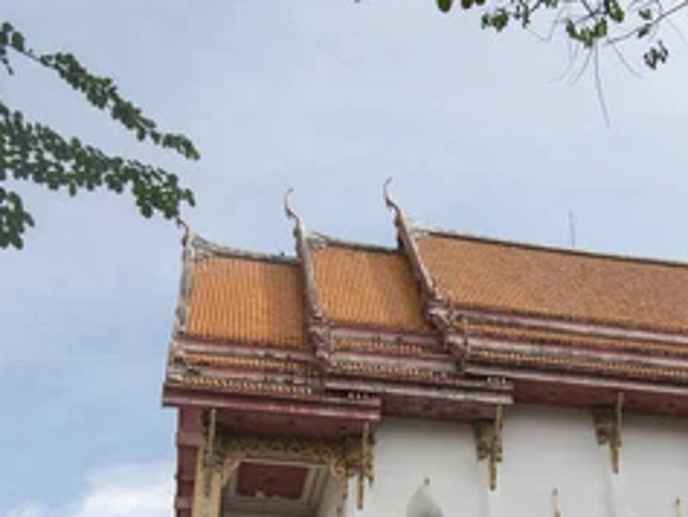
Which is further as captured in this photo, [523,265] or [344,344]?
[523,265]

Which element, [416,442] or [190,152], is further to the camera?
[416,442]

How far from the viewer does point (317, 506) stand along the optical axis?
1877 centimetres

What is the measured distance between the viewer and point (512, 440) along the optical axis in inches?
635

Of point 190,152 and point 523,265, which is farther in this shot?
point 523,265

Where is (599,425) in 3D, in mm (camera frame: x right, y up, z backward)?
(4447, -2926, -16525)

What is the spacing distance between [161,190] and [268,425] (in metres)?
10.8

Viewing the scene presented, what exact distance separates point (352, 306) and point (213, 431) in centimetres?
412

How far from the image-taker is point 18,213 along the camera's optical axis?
4086 millimetres

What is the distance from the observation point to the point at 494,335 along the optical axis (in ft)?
55.9

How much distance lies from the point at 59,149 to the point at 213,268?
14365mm

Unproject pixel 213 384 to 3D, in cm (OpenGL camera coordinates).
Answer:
(-201, -197, -1471)

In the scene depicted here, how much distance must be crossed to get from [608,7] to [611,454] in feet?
33.8

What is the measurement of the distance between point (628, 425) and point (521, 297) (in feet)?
11.2

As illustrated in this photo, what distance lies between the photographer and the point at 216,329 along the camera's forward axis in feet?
53.5

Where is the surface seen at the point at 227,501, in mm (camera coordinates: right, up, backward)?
(-2319, -4855, -18817)

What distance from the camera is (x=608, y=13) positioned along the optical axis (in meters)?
8.04

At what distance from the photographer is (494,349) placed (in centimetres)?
1657

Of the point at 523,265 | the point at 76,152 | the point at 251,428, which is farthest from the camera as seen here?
the point at 523,265

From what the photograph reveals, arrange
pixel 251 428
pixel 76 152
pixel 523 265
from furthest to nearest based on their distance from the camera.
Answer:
1. pixel 523 265
2. pixel 251 428
3. pixel 76 152

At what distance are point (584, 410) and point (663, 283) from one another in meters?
5.34

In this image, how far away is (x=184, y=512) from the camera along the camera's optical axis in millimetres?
18870

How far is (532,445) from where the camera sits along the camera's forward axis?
1614 centimetres
